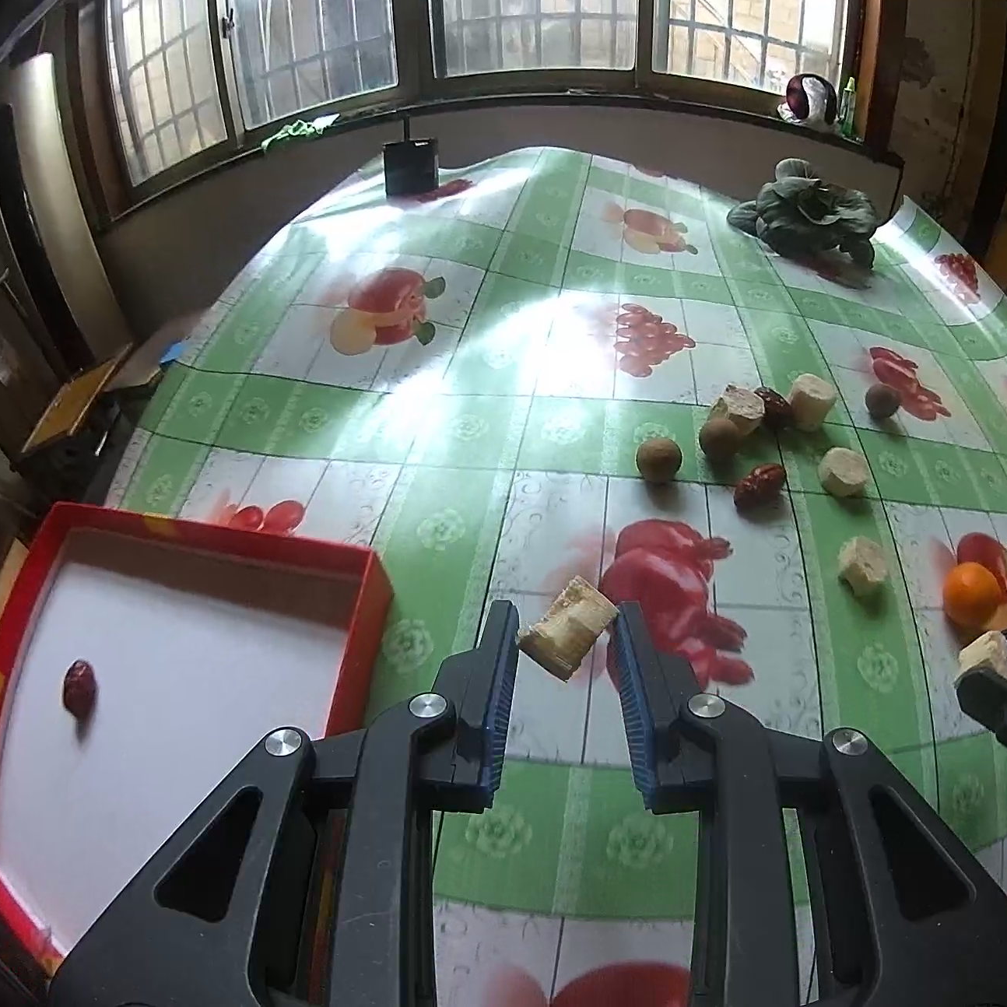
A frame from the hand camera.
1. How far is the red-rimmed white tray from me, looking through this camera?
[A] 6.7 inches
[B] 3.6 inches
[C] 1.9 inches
[A]
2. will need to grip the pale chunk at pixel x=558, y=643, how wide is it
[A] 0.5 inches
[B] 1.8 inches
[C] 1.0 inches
[A]
